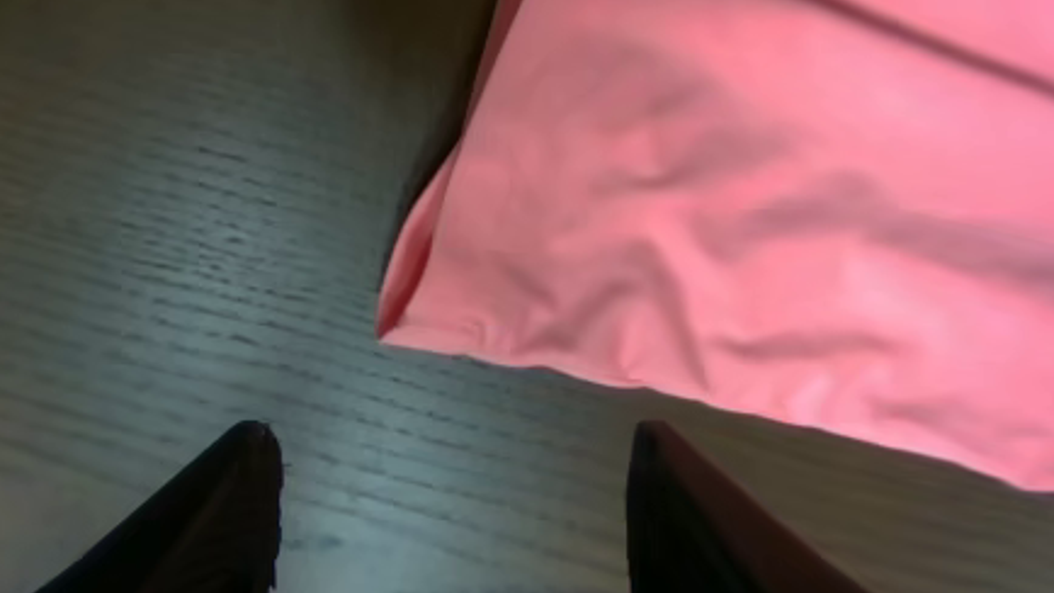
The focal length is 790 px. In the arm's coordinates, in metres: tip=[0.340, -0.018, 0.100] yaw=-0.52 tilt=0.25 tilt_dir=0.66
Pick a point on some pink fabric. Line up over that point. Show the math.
Pink fabric: pixel (812, 202)
Where the gripper would land: (394, 218)
Offset right in the image ≈ 0.108 m
Offset up in the image ≈ 0.005 m
Image right, in the arm's axes = (cos(yaw), sin(yaw)) = (cos(-0.52), sin(-0.52)) = (0.868, -0.497)
Image up, in the arm's axes = (-sin(yaw), cos(yaw)) = (0.497, 0.868)
Move = offset right × image right + offset up × image up = 0.108 × (0.868, -0.497) + 0.005 × (0.497, 0.868) = (0.096, -0.049) m
New position = tip + move = (0.340, -0.018) + (0.096, -0.049) = (0.436, -0.067) m
Length of the move = √(0.096² + (-0.049)²) = 0.108 m
Lined up before moving (within 0.02 m)? 0.108 ≥ 0.02, so no
